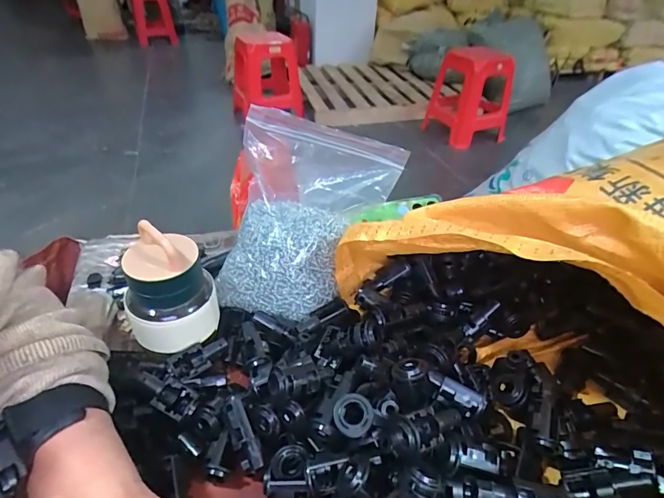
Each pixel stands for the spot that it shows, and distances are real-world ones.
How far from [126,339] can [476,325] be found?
0.351 meters

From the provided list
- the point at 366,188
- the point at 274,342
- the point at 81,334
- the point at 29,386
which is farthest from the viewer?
the point at 366,188

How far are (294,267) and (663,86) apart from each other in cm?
88.3

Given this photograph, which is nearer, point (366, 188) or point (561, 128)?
point (366, 188)

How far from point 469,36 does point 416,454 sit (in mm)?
2444

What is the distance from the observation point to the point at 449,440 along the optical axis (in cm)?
26.6

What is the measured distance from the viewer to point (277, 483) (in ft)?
0.935

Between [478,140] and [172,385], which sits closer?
[172,385]

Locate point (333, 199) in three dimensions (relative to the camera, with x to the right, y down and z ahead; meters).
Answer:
(0.002, -0.053, 0.425)

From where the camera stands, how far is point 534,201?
0.283 meters

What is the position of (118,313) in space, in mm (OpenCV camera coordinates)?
(-223, 67, 417)

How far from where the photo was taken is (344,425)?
0.272 m

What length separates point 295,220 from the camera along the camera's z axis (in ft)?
1.325

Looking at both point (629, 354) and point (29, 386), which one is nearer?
point (29, 386)

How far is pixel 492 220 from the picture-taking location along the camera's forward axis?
31.5 centimetres

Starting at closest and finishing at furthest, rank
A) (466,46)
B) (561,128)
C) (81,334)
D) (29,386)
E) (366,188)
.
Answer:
(29,386) < (81,334) < (366,188) < (561,128) < (466,46)

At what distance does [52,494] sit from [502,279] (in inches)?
16.06

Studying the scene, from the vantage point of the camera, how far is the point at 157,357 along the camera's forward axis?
0.362 meters

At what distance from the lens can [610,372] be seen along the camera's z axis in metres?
0.382

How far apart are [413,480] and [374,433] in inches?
2.10

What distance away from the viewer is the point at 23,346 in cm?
25.7

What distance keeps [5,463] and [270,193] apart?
285mm

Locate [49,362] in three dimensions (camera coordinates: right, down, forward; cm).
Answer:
(-18.0, 7.3, 25.5)
